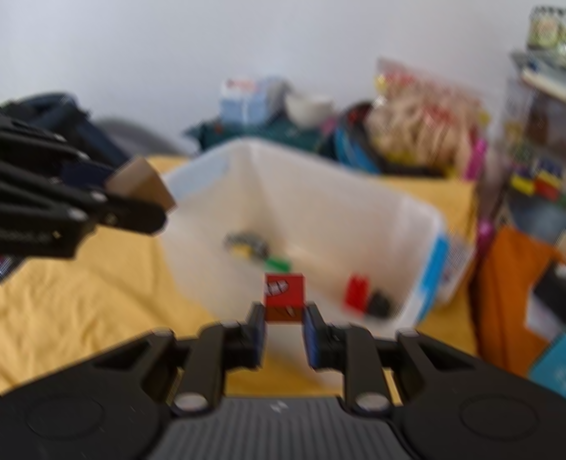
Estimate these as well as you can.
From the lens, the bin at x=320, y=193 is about 36 cm away.
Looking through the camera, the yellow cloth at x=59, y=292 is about 33 cm away.
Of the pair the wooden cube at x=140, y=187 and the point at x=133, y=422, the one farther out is the wooden cube at x=140, y=187.
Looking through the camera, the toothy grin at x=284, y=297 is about 14 cm away.
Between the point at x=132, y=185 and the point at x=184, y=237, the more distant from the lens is the point at x=184, y=237.
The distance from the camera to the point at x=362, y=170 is 54 cm.
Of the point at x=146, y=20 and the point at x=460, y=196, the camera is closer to the point at x=460, y=196.
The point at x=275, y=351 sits 29 cm from the camera.
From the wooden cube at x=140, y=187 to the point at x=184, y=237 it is 9 cm.
